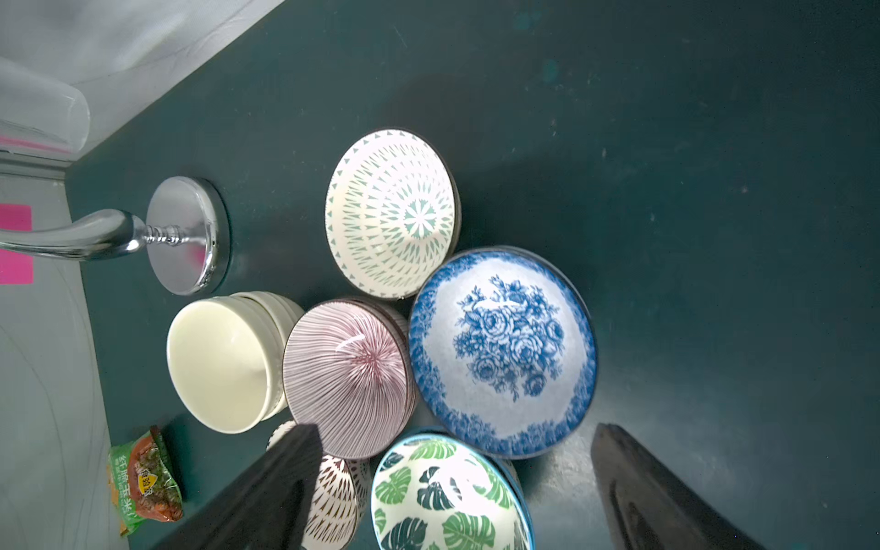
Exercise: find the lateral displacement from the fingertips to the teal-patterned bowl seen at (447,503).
left 0.002 m

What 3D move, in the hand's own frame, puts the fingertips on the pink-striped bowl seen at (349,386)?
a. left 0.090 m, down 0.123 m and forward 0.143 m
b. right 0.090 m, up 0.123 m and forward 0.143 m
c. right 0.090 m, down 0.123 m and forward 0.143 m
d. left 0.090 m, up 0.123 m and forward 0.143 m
a

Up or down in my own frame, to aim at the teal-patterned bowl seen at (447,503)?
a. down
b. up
a

